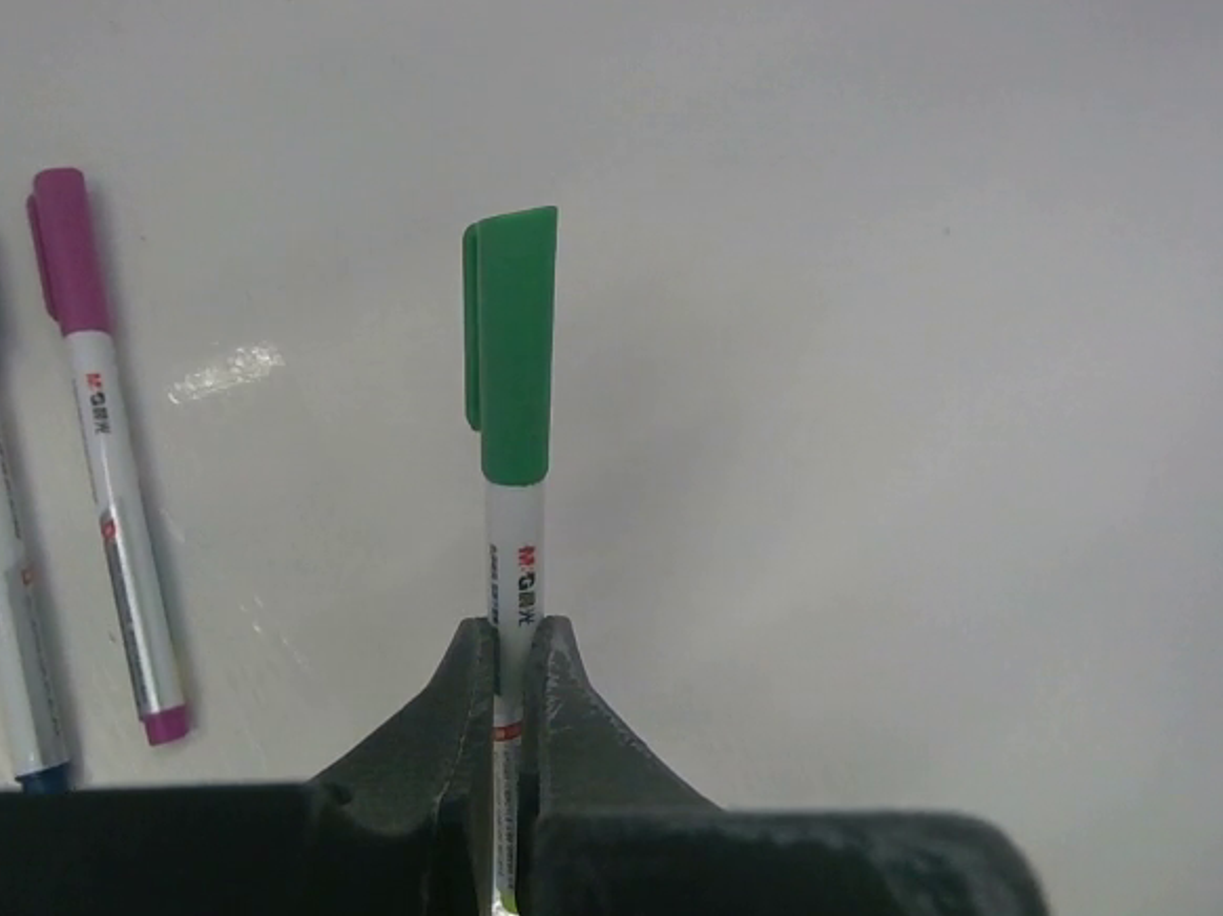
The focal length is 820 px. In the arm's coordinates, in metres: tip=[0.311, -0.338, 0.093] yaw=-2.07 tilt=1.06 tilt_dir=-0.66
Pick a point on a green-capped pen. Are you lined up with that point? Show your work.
Green-capped pen: pixel (515, 538)
Going straight down, the gripper lands at: (453, 647)
Error right in the picture ~ -0.005 m (measured parallel to the ground, though from here the point appears right of the landing spot)
Error up in the picture ~ 0.014 m
Picture right, in the arm's axes = (cos(yaw), sin(yaw)) = (cos(-2.07), sin(-2.07)) = (-0.479, -0.878)
Picture up, in the arm's axes = (-sin(yaw), cos(yaw)) = (0.878, -0.479)
Move = error right * picture right + error up * picture up = -0.005 * (-0.479, -0.878) + 0.014 * (0.878, -0.479) = (0.015, -0.002) m
Target = tip + move = (0.311, -0.338) + (0.015, -0.002) = (0.326, -0.340) m
Length of the move = sqrt(0.015**2 + (-0.002)**2) = 0.015 m
Lined up (within 0.02 m)? 0.015 < 0.02, so yes
